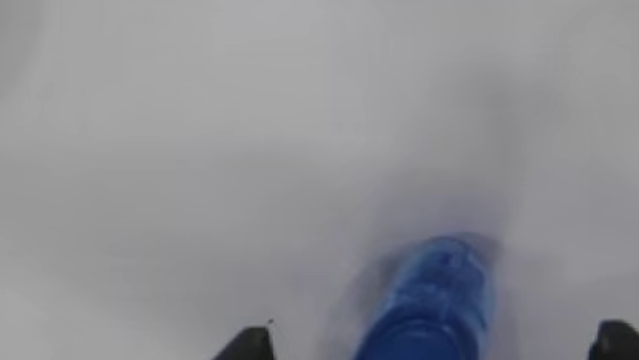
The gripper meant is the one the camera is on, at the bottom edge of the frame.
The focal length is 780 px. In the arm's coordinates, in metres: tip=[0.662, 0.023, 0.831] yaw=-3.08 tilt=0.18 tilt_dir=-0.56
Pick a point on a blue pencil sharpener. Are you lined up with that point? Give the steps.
Blue pencil sharpener: at (416, 351)
Going straight down, the gripper lands at: (428, 335)
Offset right in the picture ≈ -0.001 m
Offset up in the picture ≈ -0.003 m
Picture right, in the arm's axes = (cos(yaw), sin(yaw)) = (cos(-3.08), sin(-3.08)) = (-0.998, -0.062)
Picture up, in the arm's axes = (-sin(yaw), cos(yaw)) = (0.062, -0.998)
Move = offset right × picture right + offset up × picture up = -0.001 × (-0.998, -0.062) + (-0.003) × (0.062, -0.998) = (0.001, 0.003) m
Target = tip + move = (0.662, 0.023) + (0.001, 0.003) = (0.663, 0.026) m
Length of the move = √(0.001² + 0.003²) = 0.003 m
Lined up (within 0.02 m)? 0.003 < 0.02, so yes
